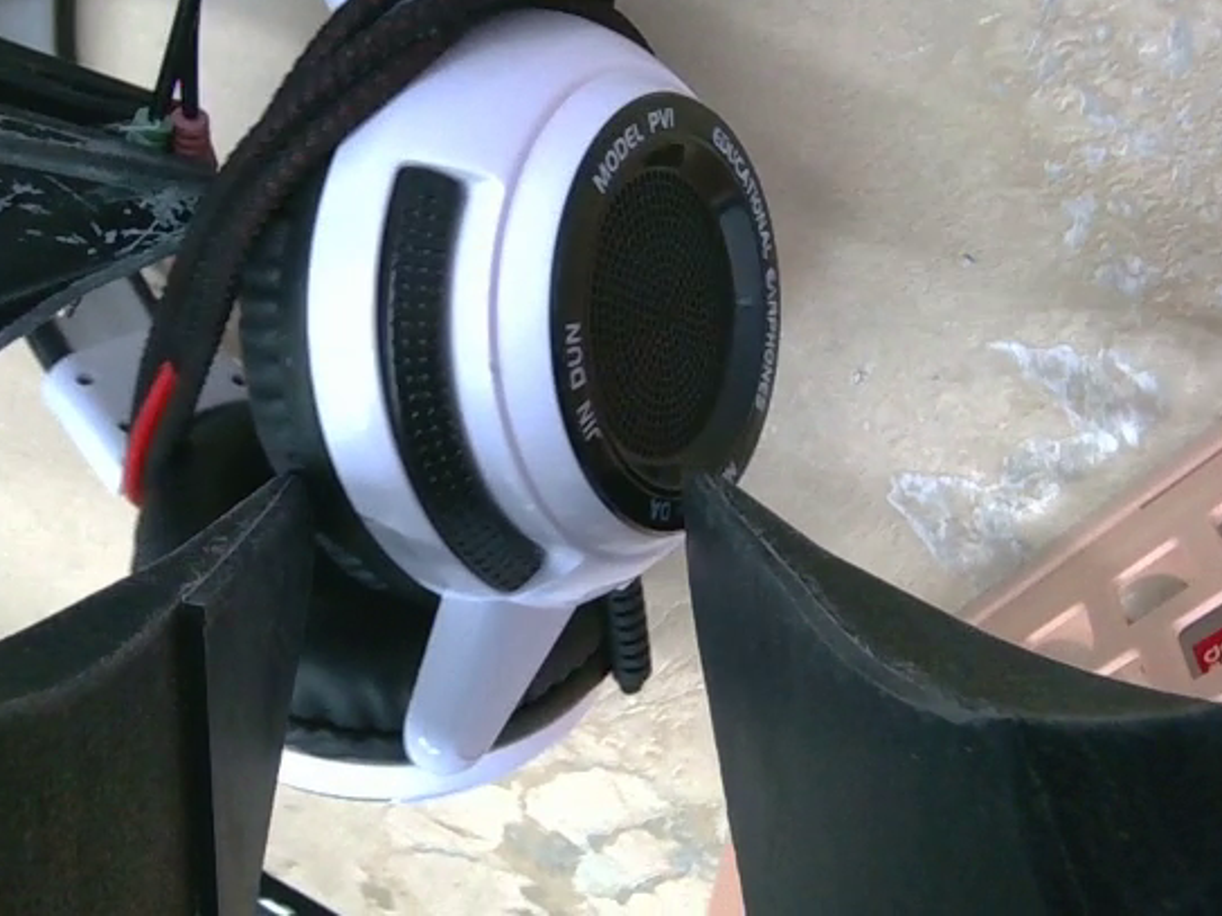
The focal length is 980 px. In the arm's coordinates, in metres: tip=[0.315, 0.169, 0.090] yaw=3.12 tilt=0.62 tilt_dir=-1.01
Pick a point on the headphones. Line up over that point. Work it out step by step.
Headphones: pixel (514, 284)
Where the gripper would land: (498, 491)
Error right in the image ~ 0.005 m
Error up in the image ~ 0.036 m
Image right, in the arm's axes = (cos(yaw), sin(yaw)) = (cos(3.12), sin(3.12)) = (-1.000, 0.022)
Image up, in the arm's axes = (-sin(yaw), cos(yaw)) = (-0.022, -1.000)
Move = error right * image right + error up * image up = 0.005 * (-1.000, 0.022) + 0.036 * (-0.022, -1.000) = (-0.006, -0.036) m
New position = tip + move = (0.315, 0.169) + (-0.006, -0.036) = (0.309, 0.133) m
Length of the move = sqrt((-0.006)**2 + (-0.036)**2) = 0.036 m
Lined up already (within 0.02 m)? 0.036 >= 0.02, so no
